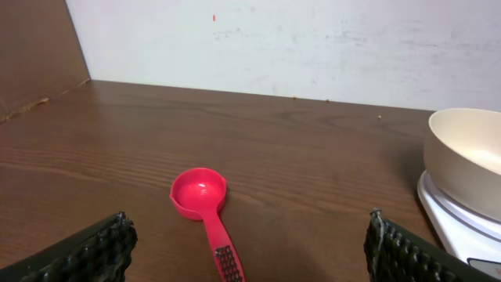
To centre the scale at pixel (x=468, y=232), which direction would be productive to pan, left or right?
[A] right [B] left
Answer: A
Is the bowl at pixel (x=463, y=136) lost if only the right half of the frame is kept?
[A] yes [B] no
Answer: B
